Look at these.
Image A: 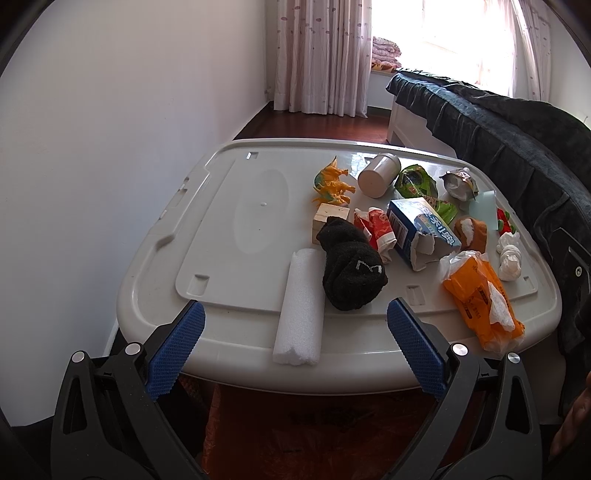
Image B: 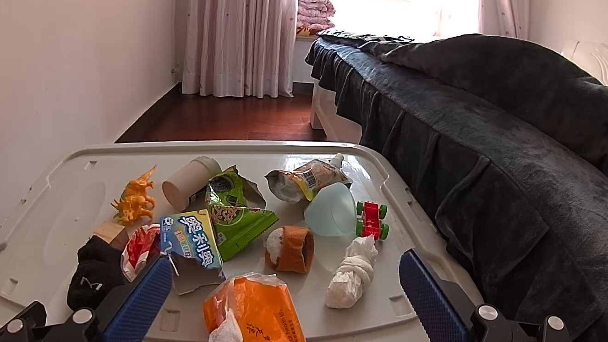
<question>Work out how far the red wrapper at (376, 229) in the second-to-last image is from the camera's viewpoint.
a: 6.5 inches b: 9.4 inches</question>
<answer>b: 9.4 inches</answer>
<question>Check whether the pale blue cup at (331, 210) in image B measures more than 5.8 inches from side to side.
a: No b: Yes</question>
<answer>a: No</answer>
